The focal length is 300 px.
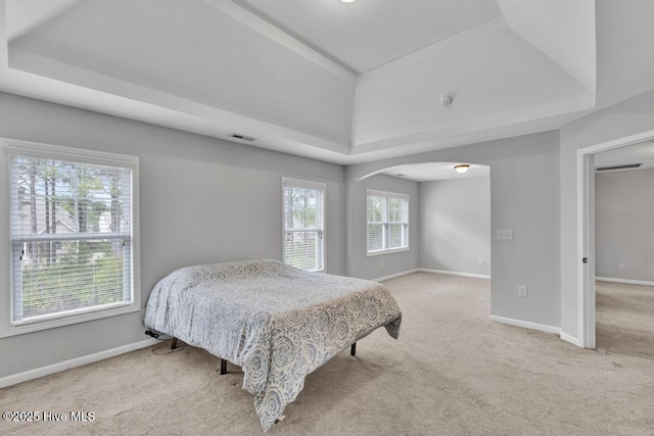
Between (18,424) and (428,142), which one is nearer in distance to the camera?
(18,424)

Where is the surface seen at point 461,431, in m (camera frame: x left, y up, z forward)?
(-0.83, -1.33, 1.85)

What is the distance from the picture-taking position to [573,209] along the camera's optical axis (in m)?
3.18

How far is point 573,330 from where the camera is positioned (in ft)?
10.5

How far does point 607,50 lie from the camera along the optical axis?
2250mm

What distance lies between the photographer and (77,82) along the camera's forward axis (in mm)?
2305

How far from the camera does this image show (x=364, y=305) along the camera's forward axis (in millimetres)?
2604

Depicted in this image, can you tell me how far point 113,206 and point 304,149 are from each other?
238 cm

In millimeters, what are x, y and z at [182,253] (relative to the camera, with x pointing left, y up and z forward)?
(1652, -409, 3410)

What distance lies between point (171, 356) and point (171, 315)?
44cm

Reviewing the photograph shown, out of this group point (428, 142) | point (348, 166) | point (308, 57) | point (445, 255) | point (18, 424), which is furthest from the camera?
point (445, 255)

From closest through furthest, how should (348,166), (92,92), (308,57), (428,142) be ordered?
1. (92,92)
2. (308,57)
3. (428,142)
4. (348,166)

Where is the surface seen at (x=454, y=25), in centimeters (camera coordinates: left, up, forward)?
(-118, 178, 276)

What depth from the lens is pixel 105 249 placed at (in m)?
2.91

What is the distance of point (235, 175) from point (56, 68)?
1965 mm

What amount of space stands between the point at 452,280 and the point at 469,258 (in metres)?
0.83

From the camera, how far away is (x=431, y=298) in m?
5.10

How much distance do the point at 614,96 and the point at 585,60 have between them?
0.48m

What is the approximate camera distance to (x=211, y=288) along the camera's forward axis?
2.75 metres

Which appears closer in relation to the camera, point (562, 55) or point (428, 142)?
point (562, 55)

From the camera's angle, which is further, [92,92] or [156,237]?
[156,237]

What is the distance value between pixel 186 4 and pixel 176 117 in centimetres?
104

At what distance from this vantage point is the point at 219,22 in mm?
2520
